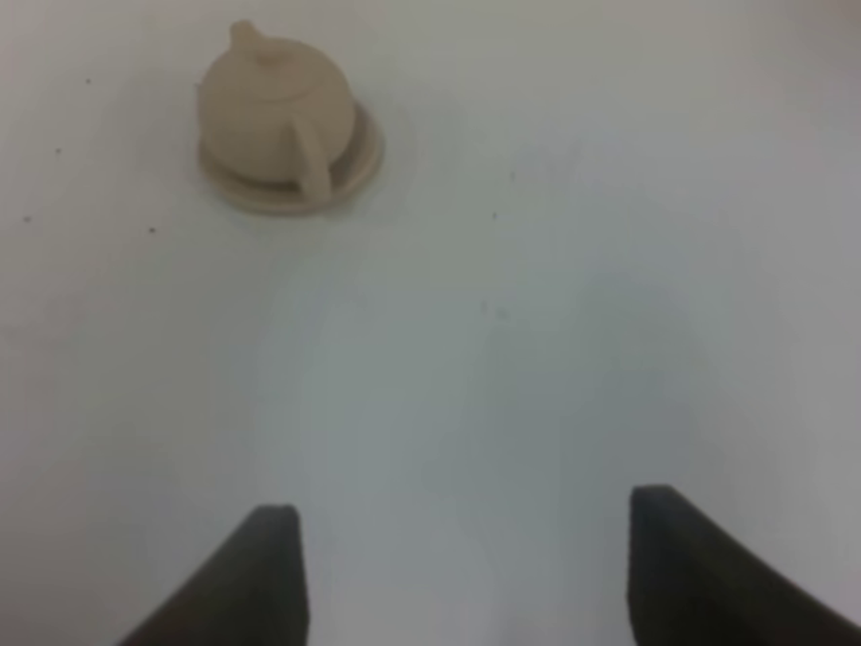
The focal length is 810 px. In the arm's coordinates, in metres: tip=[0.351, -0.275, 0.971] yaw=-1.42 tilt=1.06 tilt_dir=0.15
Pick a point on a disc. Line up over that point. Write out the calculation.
Disc: at (361, 163)
Going straight down, the gripper lands: below the picture
Offset right in the picture ≈ -0.043 m
Offset up in the picture ≈ 0.339 m
Picture right, in the arm's axes = (cos(yaw), sin(yaw)) = (cos(-1.42), sin(-1.42)) = (0.150, -0.989)
Picture up, in the arm's axes = (-sin(yaw), cos(yaw)) = (0.989, 0.150)
Move = offset right × picture right + offset up × picture up = -0.043 × (0.150, -0.989) + 0.339 × (0.989, 0.150) = (0.329, 0.093) m
Target = tip + move = (0.351, -0.275) + (0.329, 0.093) = (0.680, -0.182) m
Length of the move = √(0.329² + 0.093²) = 0.342 m
Lined up already (within 0.02 m)? 0.342 ≥ 0.02, so no
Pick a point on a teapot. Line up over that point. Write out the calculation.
Teapot: at (275, 98)
Going straight down, the gripper lands: below the picture
Offset right in the picture ≈ -0.084 m
Offset up in the picture ≈ 0.318 m
Picture right, in the arm's axes = (cos(yaw), sin(yaw)) = (cos(-1.42), sin(-1.42)) = (0.150, -0.989)
Picture up, in the arm's axes = (-sin(yaw), cos(yaw)) = (0.989, 0.150)
Move = offset right × picture right + offset up × picture up = -0.084 × (0.150, -0.989) + 0.318 × (0.989, 0.150) = (0.302, 0.131) m
Target = tip + move = (0.351, -0.275) + (0.302, 0.131) = (0.653, -0.144) m
Length of the move = √(0.302² + 0.131²) = 0.329 m
Lined up already (within 0.02 m)? 0.329 ≥ 0.02, so no
